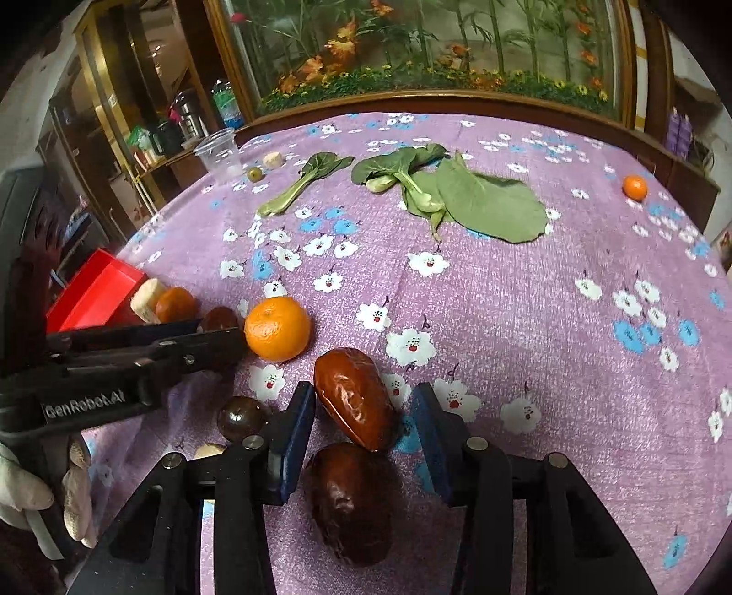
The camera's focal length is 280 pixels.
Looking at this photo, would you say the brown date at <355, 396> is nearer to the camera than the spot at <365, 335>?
yes

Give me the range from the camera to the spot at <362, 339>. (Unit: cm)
15.2 cm

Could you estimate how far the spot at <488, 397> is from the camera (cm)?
11.9 cm

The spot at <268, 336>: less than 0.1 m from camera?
no

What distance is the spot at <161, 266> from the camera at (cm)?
27.0 cm

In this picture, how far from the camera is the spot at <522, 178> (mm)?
243 mm

